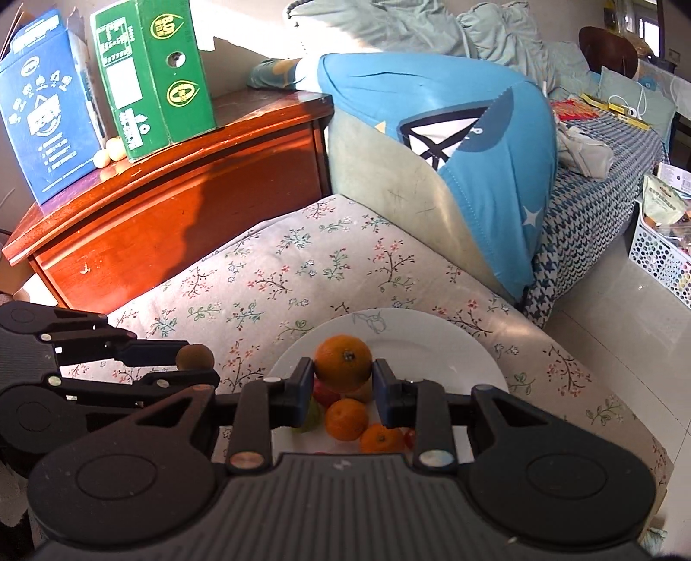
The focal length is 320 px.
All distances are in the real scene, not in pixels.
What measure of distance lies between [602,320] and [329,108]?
843 millimetres

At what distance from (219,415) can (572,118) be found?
3.900 ft

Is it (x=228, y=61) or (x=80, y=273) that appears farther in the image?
(x=228, y=61)

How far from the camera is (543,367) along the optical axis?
23.9 cm

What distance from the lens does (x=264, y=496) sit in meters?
0.046

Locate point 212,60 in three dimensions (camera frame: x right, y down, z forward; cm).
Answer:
(-28.9, -52.0, 54.8)

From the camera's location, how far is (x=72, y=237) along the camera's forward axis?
293 mm

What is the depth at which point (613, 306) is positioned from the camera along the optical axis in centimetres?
68.1

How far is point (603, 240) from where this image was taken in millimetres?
525

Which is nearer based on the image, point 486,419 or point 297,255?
point 486,419

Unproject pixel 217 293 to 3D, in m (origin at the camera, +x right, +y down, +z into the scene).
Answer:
(-0.149, 0.004, 0.369)

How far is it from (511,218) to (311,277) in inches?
8.67

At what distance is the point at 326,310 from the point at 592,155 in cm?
49.3

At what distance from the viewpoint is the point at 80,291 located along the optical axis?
1.092ft

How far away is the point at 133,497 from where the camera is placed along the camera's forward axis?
3.8 cm

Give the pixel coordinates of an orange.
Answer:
[343, 364]

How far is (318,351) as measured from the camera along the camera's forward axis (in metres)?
0.143

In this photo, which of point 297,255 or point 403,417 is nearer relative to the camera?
point 403,417
